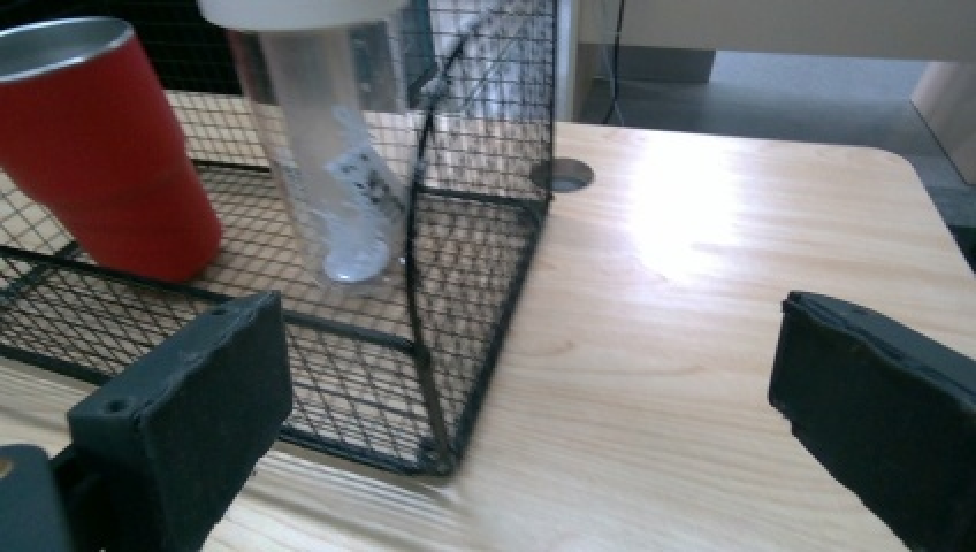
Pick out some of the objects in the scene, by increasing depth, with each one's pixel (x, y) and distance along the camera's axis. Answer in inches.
- clear plastic bottle: [323, 86]; 8.0 in
- red metal tumbler: [90, 134]; 9.0 in

